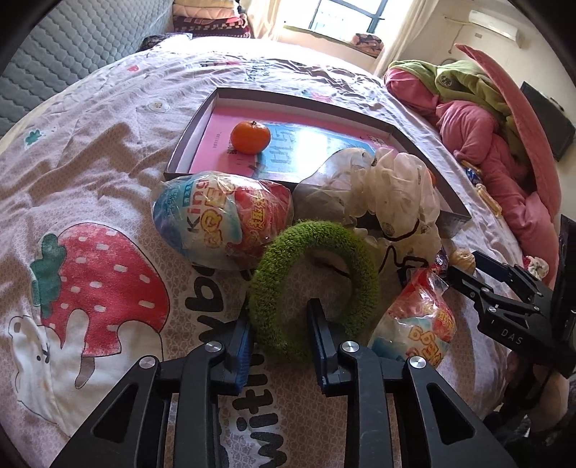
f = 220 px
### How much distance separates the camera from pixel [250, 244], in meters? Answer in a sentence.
The range from the camera to pixel [250, 244] is 0.103 meters.

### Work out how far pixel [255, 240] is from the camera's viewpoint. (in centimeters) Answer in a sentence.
The distance from the camera to pixel [255, 240] is 10.4 centimeters.

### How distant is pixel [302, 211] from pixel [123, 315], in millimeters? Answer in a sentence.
The estimated distance from pixel [302, 211] to pixel [123, 315] is 119 millimeters.

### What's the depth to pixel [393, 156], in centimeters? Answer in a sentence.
The camera is separated from pixel [393, 156] by 10.3 centimeters.

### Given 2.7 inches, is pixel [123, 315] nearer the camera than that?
Nope

